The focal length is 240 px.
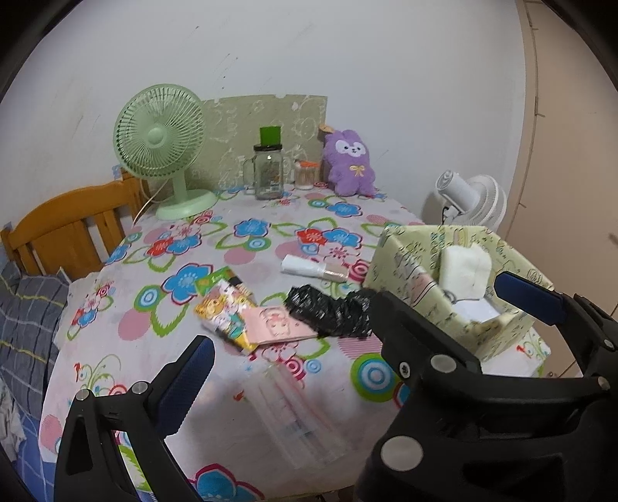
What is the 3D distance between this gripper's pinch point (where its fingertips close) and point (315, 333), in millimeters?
123

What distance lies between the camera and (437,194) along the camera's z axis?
2.881 ft

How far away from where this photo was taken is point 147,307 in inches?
10.85

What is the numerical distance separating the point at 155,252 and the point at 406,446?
18.96 inches

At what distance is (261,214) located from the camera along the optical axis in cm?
51.7

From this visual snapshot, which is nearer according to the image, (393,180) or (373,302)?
(373,302)

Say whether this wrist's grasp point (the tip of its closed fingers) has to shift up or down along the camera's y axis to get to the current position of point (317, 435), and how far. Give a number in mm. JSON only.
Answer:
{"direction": "down", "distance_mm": 95}

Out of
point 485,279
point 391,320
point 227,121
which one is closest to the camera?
point 391,320

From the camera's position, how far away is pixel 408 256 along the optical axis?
0.687 feet

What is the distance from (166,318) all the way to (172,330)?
0.98 inches

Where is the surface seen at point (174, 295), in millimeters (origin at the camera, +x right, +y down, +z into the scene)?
(-196, 37, 298)

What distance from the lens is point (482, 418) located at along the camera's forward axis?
0.04 meters

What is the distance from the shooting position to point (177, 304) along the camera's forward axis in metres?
0.28

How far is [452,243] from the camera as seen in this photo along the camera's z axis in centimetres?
28.6

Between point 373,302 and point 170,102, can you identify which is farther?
point 170,102

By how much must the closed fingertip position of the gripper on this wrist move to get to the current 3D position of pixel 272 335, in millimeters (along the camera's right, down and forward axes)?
(-38, 30, 96)

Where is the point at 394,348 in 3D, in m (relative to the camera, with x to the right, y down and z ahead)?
(0.029, 0.027, 0.076)

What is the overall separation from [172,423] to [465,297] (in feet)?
1.14

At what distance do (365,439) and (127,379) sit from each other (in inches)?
10.05

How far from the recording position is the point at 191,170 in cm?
61.0

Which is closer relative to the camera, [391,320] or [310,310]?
[391,320]

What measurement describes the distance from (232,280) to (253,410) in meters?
0.17

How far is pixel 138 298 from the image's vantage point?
28.7cm

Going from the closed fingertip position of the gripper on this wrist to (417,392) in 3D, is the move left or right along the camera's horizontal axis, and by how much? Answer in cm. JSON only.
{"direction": "right", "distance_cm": 2.7}

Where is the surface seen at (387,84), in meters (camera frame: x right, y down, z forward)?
(0.250, -0.609, 0.575)

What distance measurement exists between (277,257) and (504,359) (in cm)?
37.0

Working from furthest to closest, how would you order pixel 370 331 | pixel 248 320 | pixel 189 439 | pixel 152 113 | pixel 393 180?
pixel 393 180 > pixel 152 113 > pixel 370 331 > pixel 248 320 > pixel 189 439
